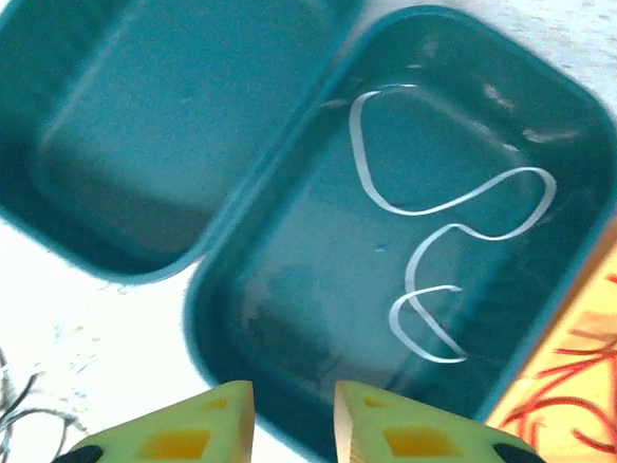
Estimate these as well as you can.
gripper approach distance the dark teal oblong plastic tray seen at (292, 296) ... 0.161m.
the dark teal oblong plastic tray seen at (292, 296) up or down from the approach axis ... Down.
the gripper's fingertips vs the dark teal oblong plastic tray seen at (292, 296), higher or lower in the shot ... Lower.
